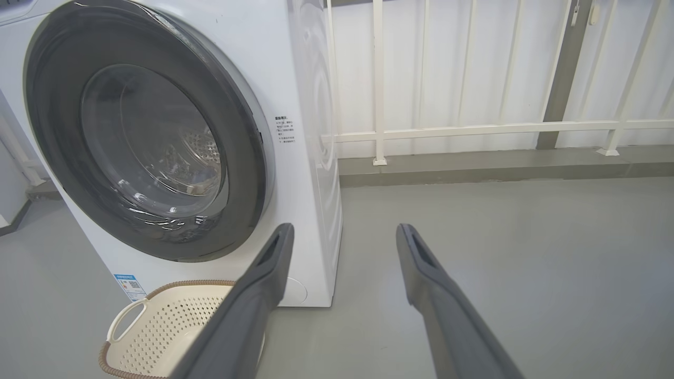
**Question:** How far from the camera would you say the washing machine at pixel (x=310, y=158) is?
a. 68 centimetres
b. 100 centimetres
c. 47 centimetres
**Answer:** c

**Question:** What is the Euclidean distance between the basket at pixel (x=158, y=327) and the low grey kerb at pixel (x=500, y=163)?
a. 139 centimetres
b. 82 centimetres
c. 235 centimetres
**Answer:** a

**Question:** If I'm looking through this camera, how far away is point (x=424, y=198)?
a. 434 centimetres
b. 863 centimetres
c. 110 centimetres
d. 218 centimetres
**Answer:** c

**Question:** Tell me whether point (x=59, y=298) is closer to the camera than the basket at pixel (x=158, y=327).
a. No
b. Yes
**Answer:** a

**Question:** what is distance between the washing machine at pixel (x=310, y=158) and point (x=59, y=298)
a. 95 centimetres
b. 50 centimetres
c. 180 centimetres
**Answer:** a

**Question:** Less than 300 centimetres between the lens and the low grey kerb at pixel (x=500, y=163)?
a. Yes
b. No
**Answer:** a

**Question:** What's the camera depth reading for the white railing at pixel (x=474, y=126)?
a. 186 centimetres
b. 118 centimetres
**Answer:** b

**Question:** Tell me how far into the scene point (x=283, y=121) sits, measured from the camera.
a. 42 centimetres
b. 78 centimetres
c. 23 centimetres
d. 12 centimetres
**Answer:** a

